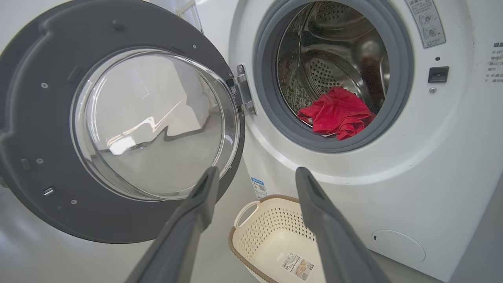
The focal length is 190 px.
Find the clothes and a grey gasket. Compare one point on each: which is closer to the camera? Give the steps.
Clothes: at (337, 112), depth: about 45.2 cm
Grey gasket: at (401, 102), depth: about 28.1 cm
Compare the depths: 28.1 < 45.2
Answer: grey gasket
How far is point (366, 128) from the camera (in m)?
0.341
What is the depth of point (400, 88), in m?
0.272
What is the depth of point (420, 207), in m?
0.318
